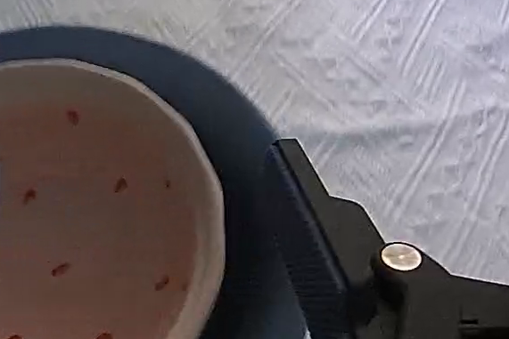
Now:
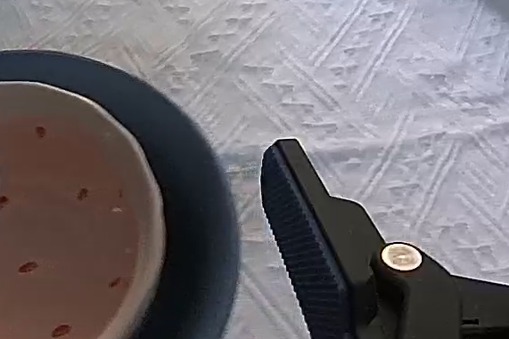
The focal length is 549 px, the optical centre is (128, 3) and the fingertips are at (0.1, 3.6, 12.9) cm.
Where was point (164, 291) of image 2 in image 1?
[226, 291]
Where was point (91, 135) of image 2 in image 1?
[131, 117]
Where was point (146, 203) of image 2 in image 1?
[203, 191]
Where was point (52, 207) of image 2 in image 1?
[86, 200]
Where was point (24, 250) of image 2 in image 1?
[56, 250]
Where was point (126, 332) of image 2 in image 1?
out of view
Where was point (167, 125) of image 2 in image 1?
[219, 102]
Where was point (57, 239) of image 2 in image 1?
[93, 236]
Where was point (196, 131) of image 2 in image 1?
[253, 107]
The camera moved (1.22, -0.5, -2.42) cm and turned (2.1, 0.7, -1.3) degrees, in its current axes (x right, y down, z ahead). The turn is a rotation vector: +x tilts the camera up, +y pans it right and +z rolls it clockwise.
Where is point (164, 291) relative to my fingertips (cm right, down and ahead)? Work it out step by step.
In image 1: (226, 291)
Lens distortion: too large to triangulate
Depth by eye ≈ 14.5 cm
Right of the camera ≈ 1.0 cm
Down from the camera ≈ 8.5 cm
Offset = (right, down, depth) - fingertips = (1.0, 8.5, 14.5) - (0.1, 3.6, 12.9) = (0.9, 4.9, 1.6) cm
Between the fingers? no
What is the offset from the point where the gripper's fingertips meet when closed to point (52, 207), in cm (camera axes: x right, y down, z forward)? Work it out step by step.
In image 1: (86, 200)
Lens distortion: too large to triangulate
Depth by eye ≈ 20.9 cm
Right of the camera ≈ -3.1 cm
Down from the camera ≈ 8.3 cm
Offset = (right, down, depth) - fingertips = (-3.1, 8.3, 20.9) - (0.1, 3.6, 12.9) = (-3.2, 4.7, 8.0) cm
Between the fingers? no
